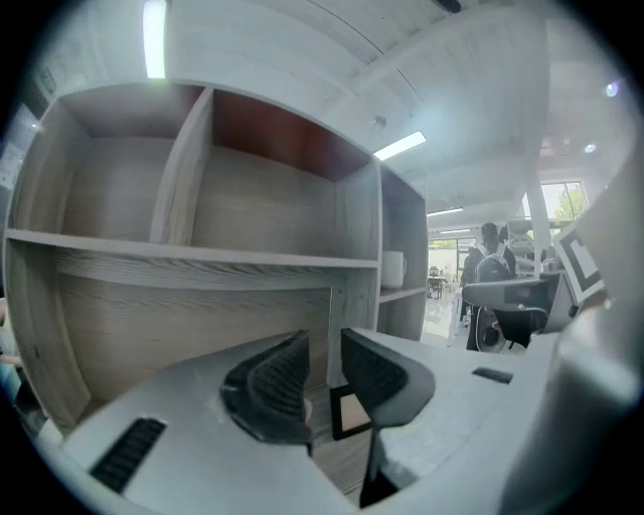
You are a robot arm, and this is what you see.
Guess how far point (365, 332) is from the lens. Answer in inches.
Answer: 3.7
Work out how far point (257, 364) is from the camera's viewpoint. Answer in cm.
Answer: 5.5
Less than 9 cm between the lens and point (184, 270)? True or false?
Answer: False
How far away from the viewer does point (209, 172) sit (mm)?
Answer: 221
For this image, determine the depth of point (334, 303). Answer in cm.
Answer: 35.1
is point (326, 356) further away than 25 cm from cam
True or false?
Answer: True
